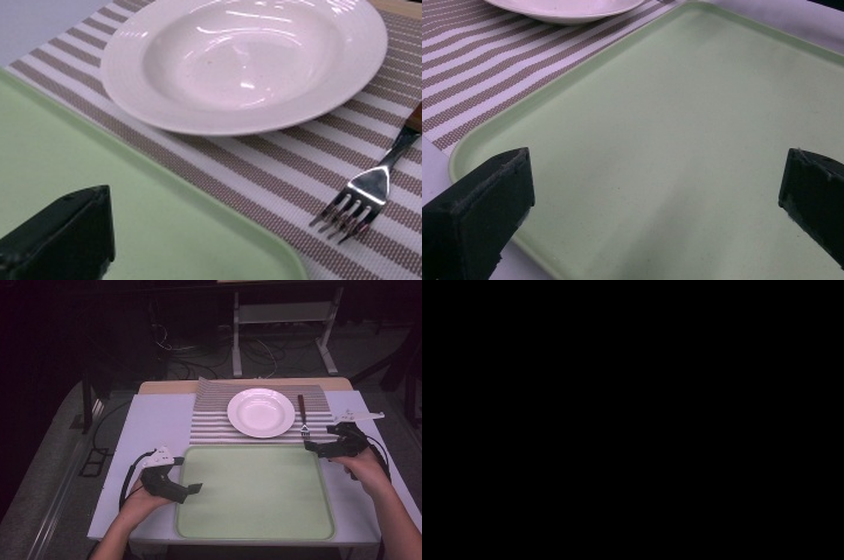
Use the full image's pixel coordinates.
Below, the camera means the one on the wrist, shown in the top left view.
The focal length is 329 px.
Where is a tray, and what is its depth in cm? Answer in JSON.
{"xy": [147, 255], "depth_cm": 17.9}
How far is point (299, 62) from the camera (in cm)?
26.2
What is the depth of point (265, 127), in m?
0.184
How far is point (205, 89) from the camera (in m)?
0.255
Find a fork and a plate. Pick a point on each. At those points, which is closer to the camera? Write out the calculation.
Fork: at (392, 152), depth ≈ 20.3 cm
Plate: at (244, 54), depth ≈ 27.8 cm
Depths: 20.3 < 27.8
Closer: fork
